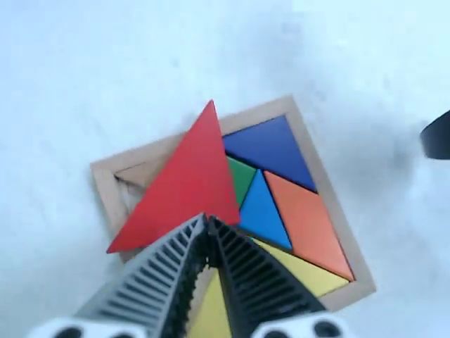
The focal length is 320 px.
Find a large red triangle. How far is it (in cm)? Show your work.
Location: (184, 184)
Edges: (157, 174), (229, 224)
Apparent size = √((229 − 157)² + (224 − 174)²) = 88 px
Real size ≈ 4.6 cm
Distance = focal length × real size ÷ apparent size = 320 × 4.6 ÷ 88 = 16.7 cm
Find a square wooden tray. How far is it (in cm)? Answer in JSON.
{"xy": [104, 184], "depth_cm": 16.9}
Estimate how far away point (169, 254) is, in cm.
10.3
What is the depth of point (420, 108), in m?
0.20
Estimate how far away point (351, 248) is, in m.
0.17
